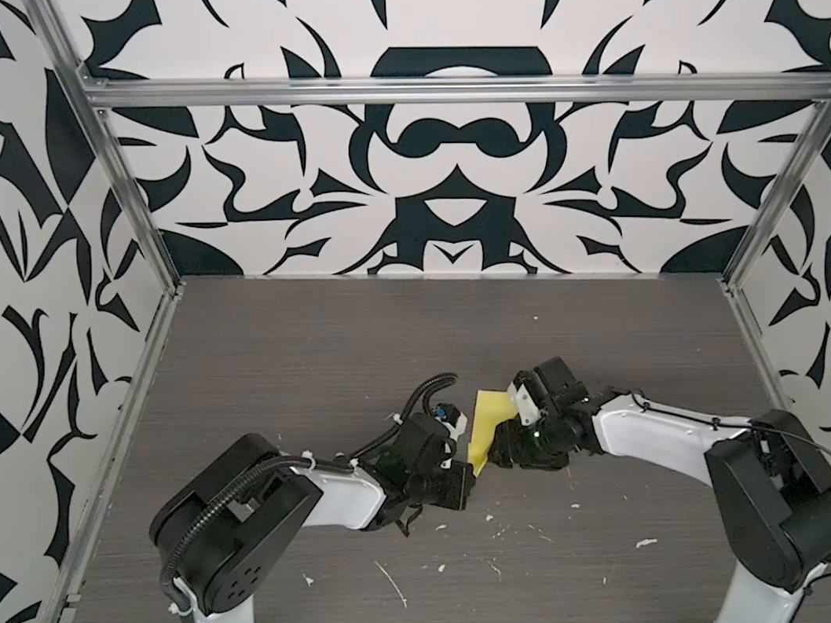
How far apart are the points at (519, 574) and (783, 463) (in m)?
0.44
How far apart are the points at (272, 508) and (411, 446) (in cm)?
27.5
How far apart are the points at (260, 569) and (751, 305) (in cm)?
115.9
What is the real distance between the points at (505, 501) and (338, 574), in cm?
27.4
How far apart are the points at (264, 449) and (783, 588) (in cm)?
46.4
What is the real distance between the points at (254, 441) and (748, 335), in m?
1.05
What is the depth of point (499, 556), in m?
0.88
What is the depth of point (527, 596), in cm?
84.8
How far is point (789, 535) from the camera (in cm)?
49.1
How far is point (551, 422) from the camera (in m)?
0.81
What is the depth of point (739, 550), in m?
0.53
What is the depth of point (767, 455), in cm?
55.4
